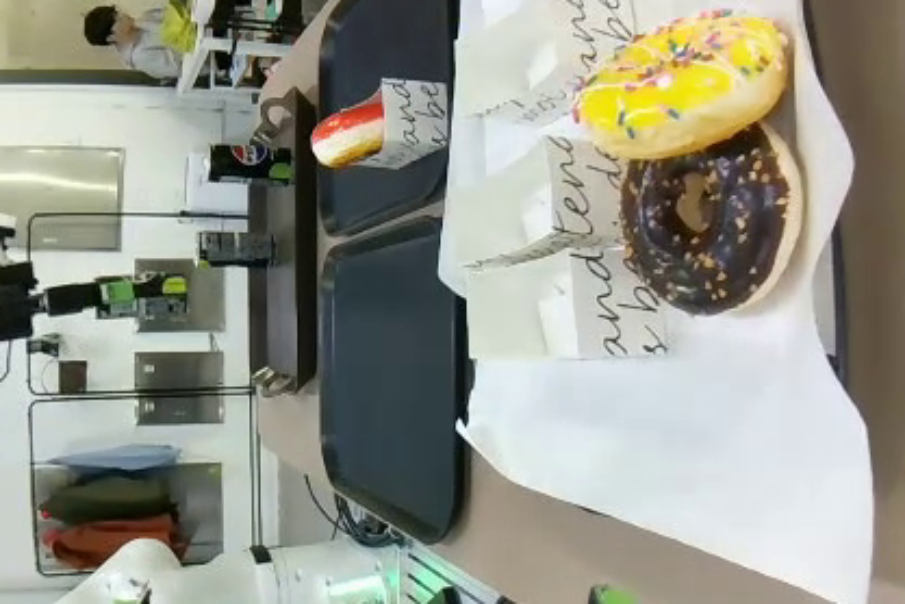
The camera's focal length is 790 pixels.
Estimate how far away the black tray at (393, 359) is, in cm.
69.3
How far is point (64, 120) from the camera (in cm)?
344.1
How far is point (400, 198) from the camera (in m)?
0.671
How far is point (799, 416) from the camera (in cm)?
27.3
